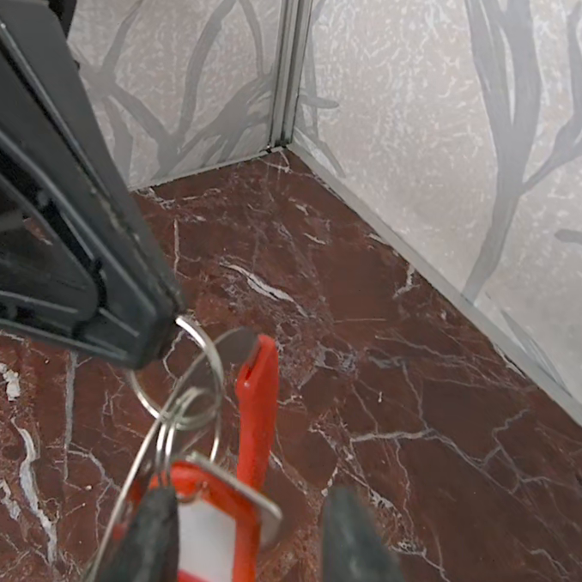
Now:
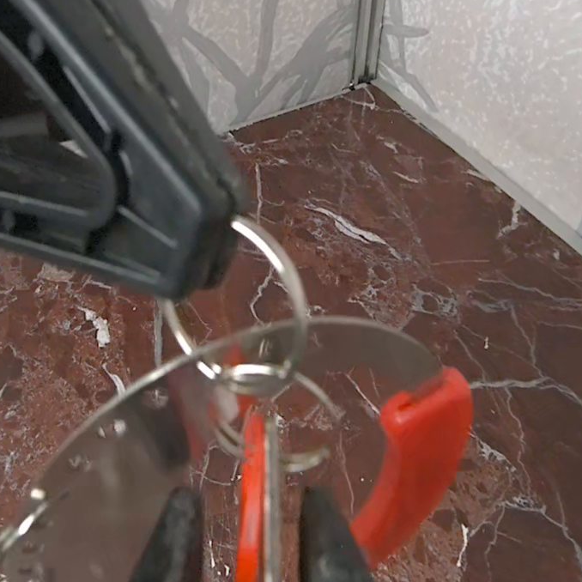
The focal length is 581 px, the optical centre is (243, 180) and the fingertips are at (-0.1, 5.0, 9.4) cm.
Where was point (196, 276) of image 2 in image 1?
[151, 354]
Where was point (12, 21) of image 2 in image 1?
[25, 182]
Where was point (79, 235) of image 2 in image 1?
[67, 324]
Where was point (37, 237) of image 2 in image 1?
[30, 322]
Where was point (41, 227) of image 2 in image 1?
[36, 316]
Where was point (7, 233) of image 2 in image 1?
[7, 320]
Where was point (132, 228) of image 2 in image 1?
[107, 322]
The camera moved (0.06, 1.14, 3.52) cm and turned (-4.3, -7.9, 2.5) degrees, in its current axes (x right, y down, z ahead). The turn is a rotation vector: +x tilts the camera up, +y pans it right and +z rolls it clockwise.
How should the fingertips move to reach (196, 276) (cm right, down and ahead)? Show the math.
Match in image 1: (151, 354)
Lens distortion: small, but non-square pixels can throw off triangulation
Depth by eye ≈ 7.3 cm
Right of the camera = (x - centre x) × depth / focal length = (196 - 243) × 7.3 / 581 = -0.6 cm
Down from the camera = (y - centre y) × depth / focal length = (276 - 180) × 7.3 / 581 = 1.2 cm
Offset = (right, down, depth) - fingertips = (-0.6, 1.2, 7.3) - (-0.1, 5.0, 9.4) = (-0.5, -3.8, -2.1) cm
If I closed now, would that point be between the fingertips? no
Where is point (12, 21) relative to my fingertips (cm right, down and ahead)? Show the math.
Match in image 1: (25, 182)
Lens distortion: small, but non-square pixels can throw off triangulation
Depth by eye ≈ 7.5 cm
Right of the camera ≈ -3.0 cm
Down from the camera ≈ -1.9 cm
Offset = (right, down, depth) - fingertips = (-3.0, -1.9, 7.5) - (-0.1, 5.0, 9.4) = (-2.9, -6.9, -1.9) cm
If I closed now, would that point be between the fingertips? no
